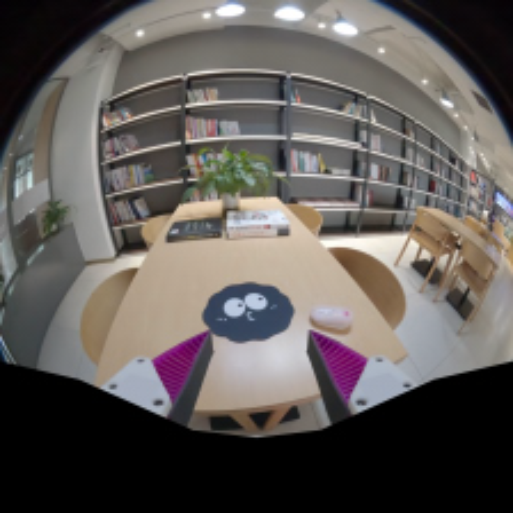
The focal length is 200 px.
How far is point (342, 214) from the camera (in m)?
2.780
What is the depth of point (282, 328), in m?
0.429
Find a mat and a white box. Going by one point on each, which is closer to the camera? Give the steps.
Mat: pixel (246, 312), depth ≈ 47.2 cm
White box: pixel (257, 225), depth ≈ 82.8 cm
Compare the depths: 47.2 < 82.8
Answer: mat
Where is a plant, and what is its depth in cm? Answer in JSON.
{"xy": [232, 170], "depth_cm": 90.2}
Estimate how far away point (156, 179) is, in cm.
212.1
